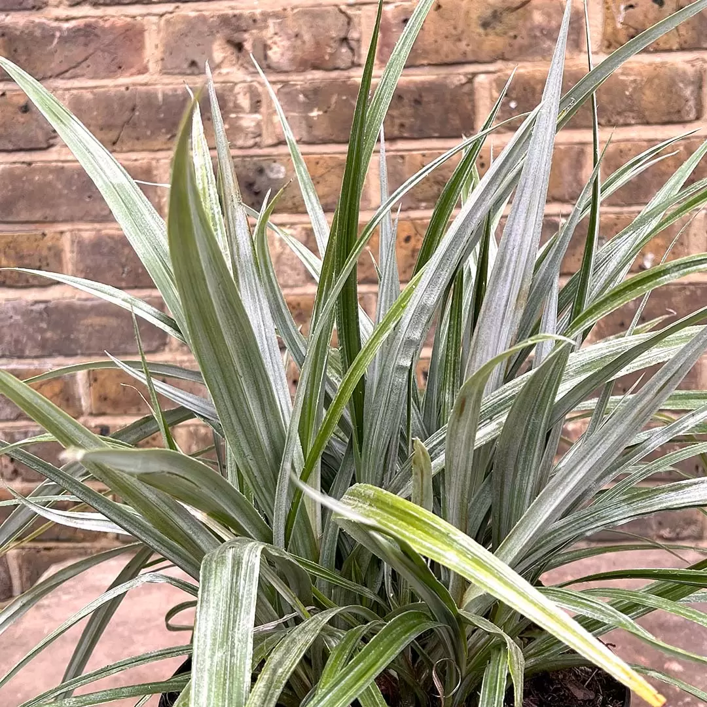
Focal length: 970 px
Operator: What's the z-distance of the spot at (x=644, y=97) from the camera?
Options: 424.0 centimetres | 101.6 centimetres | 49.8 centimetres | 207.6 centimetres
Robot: 101.6 centimetres
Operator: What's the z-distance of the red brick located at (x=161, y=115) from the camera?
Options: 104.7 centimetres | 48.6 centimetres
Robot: 104.7 centimetres
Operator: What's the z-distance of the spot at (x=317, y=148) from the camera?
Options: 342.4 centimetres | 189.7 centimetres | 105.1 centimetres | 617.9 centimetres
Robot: 105.1 centimetres
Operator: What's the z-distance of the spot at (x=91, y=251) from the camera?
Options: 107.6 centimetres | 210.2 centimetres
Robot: 107.6 centimetres
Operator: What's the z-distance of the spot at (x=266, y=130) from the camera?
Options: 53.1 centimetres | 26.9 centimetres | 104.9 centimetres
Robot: 104.9 centimetres
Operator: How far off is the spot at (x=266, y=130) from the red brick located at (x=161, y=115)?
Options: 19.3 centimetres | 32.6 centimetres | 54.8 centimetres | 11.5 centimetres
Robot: 11.5 centimetres
